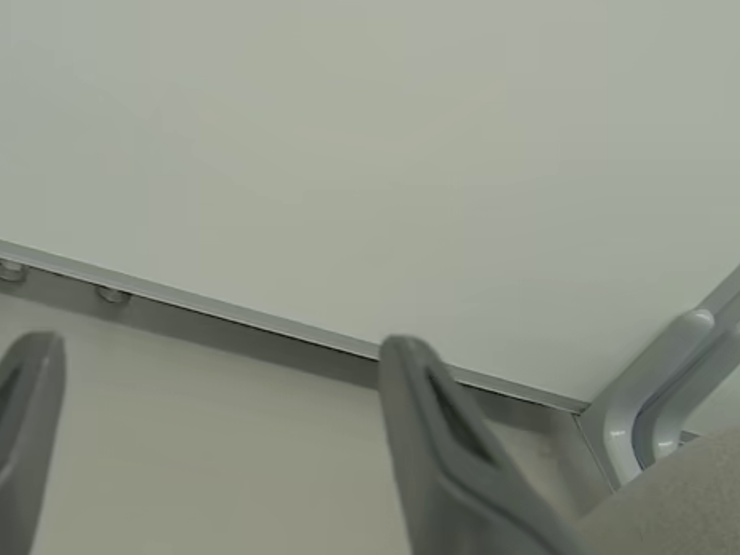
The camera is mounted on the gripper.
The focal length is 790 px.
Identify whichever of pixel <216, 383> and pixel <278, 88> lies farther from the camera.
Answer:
pixel <216, 383>
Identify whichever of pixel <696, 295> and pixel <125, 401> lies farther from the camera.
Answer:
pixel <696, 295>
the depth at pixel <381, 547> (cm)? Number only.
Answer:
73.3
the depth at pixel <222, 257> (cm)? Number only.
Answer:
72.3
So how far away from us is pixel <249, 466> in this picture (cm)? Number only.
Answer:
72.3
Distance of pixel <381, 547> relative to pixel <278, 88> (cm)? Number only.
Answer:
42.6
